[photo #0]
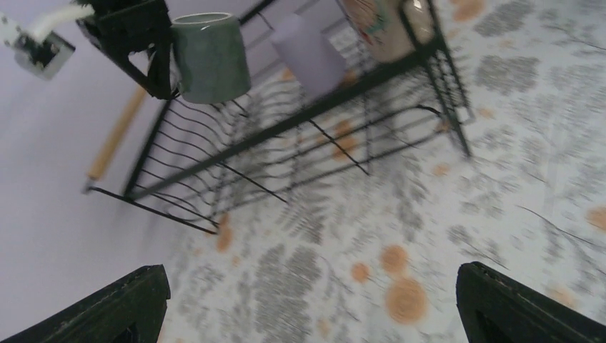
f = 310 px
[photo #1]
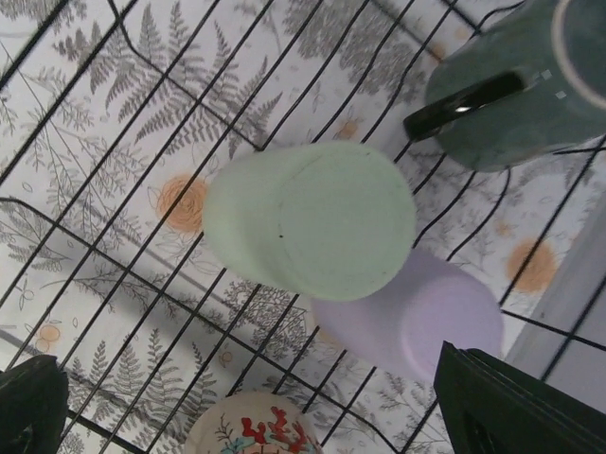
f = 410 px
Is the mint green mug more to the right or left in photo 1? right
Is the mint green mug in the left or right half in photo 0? left
